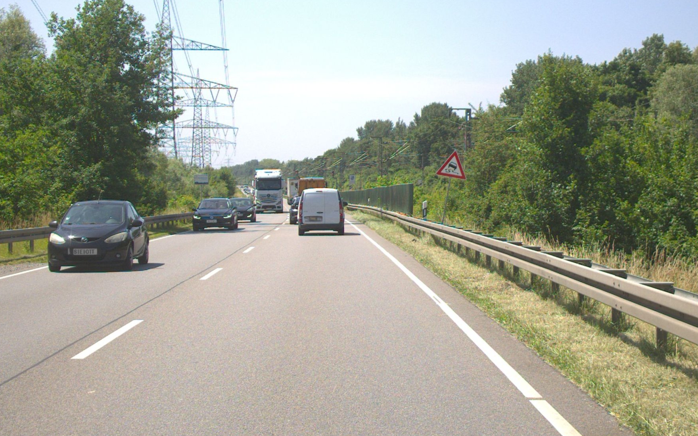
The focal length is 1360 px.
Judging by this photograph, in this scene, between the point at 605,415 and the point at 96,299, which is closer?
the point at 605,415

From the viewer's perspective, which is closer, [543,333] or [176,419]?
[176,419]

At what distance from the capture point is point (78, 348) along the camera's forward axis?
42.9 feet

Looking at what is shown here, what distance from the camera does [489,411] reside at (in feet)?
30.9

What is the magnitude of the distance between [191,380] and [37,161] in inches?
1590

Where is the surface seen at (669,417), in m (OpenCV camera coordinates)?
(2.08, 1.29, 8.83)

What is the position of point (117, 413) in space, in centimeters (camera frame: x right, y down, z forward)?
(-160, 134, 938)

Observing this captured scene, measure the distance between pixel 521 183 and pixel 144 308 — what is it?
1078 inches

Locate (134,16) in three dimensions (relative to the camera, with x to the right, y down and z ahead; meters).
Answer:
(-9.81, -9.20, 62.19)

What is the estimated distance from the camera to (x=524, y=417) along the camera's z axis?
29.9 ft

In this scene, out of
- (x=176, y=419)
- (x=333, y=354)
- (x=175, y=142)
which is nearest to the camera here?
(x=176, y=419)

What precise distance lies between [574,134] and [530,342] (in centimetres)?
2560

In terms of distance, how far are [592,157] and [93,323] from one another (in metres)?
24.9

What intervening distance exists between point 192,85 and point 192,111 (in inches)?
129

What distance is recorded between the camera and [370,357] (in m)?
12.4

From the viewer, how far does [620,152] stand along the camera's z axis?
132 ft

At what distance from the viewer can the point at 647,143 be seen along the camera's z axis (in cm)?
3841

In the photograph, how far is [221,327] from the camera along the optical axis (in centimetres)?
1516

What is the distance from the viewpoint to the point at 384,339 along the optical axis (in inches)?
548

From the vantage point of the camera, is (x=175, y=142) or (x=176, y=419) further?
(x=175, y=142)

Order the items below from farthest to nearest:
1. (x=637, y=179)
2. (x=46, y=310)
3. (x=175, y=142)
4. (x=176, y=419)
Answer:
(x=175, y=142) > (x=637, y=179) > (x=46, y=310) > (x=176, y=419)

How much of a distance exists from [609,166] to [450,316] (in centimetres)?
2532

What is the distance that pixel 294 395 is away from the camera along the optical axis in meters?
10.1
